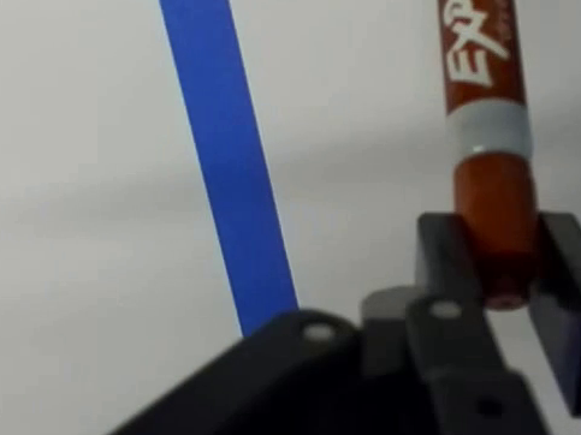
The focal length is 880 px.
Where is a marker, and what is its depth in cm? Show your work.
Location: (486, 117)
Endpoints: (443, 70), (520, 62)
Size in the image = √((520 - 443)² + (70 - 62)²) = 77 px
True size ≈ 1.6 cm
Depth = focal length · true size / size in the image = 880 · 1.6 / 77 = 18.3 cm
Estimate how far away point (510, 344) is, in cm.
32.1
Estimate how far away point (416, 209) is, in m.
0.310
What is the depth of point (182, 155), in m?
0.314
